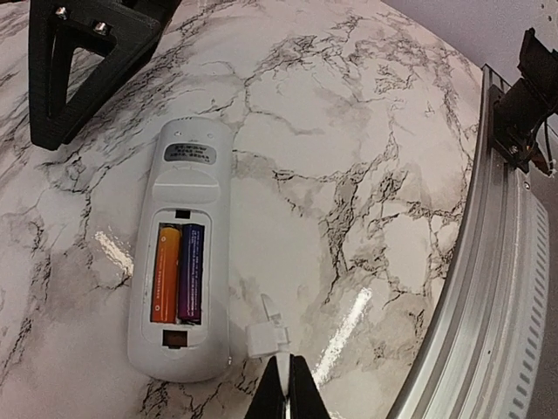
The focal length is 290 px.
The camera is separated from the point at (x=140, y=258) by 12.0 cm.
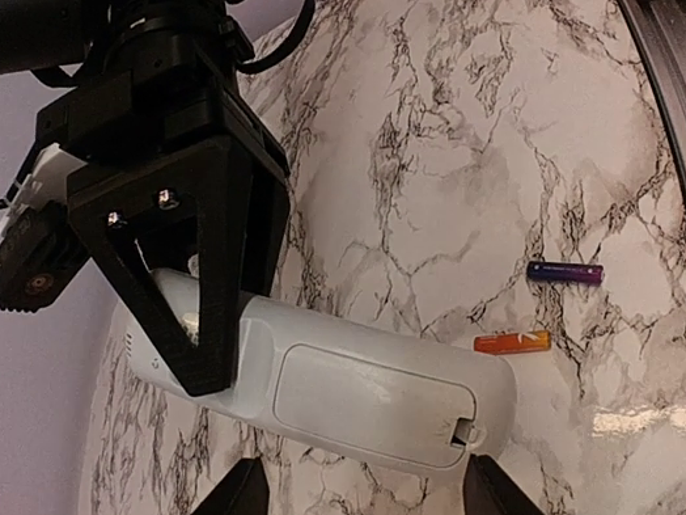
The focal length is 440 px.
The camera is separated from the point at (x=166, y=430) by 41.4 cm.
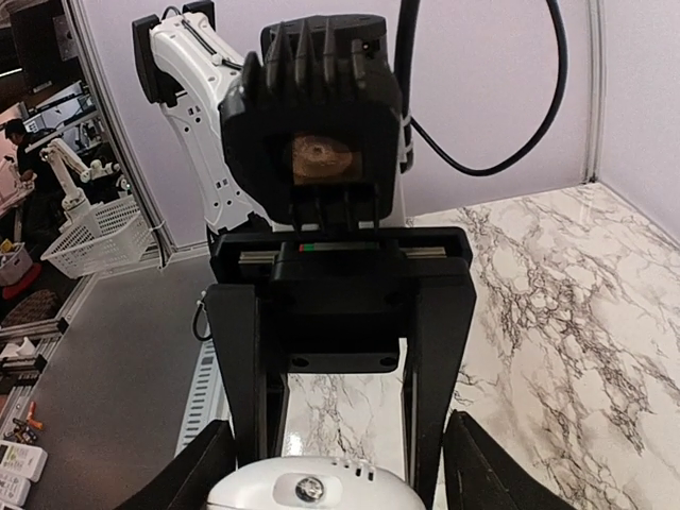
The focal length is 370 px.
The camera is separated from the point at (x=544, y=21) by 55.9 cm.
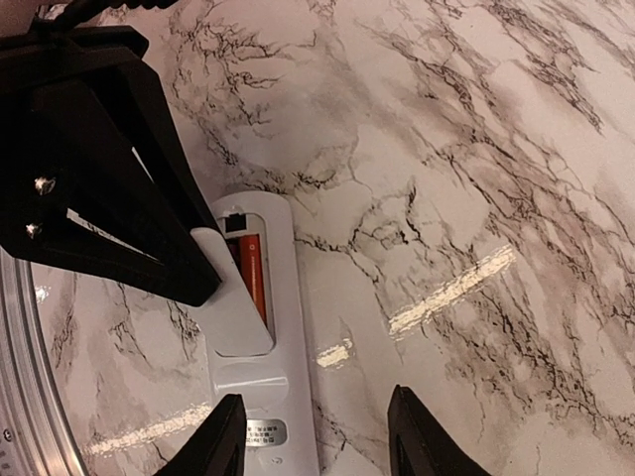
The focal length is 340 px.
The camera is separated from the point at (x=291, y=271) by 15.0 cm.
